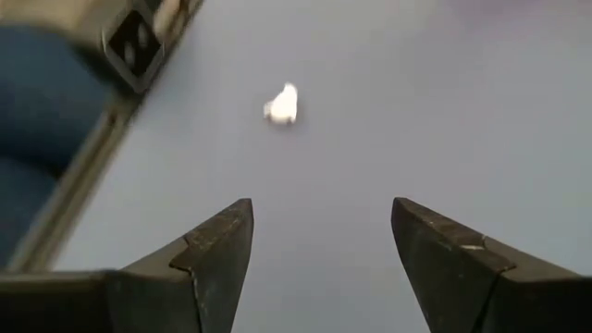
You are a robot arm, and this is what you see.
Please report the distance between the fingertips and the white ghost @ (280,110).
4.4 inches
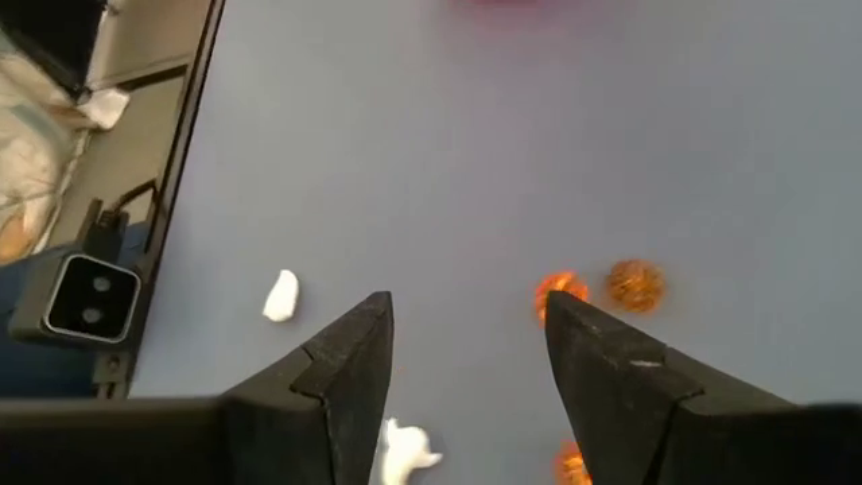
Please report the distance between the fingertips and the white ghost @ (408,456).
4.2 inches
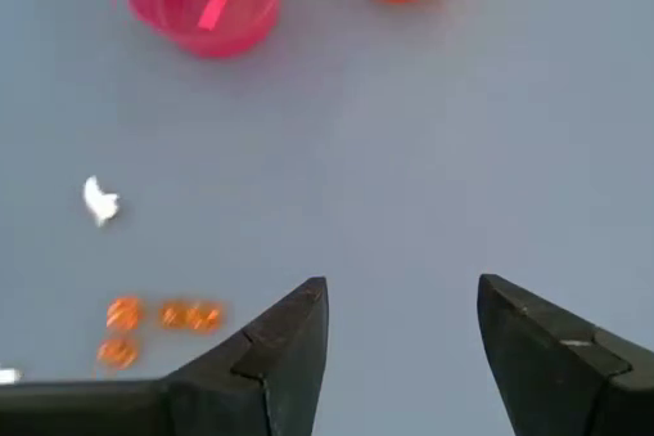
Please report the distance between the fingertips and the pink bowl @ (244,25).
11.6 inches
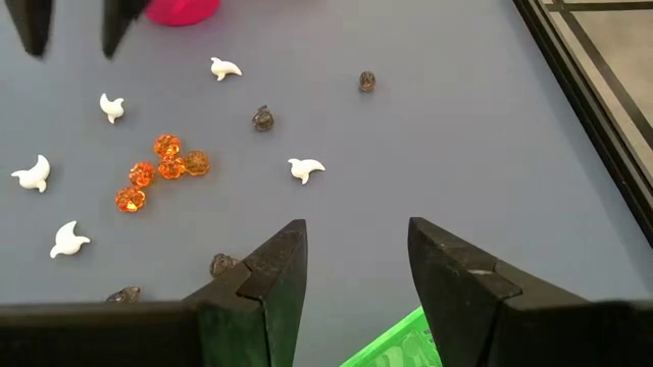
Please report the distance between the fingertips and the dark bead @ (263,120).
9.6 inches
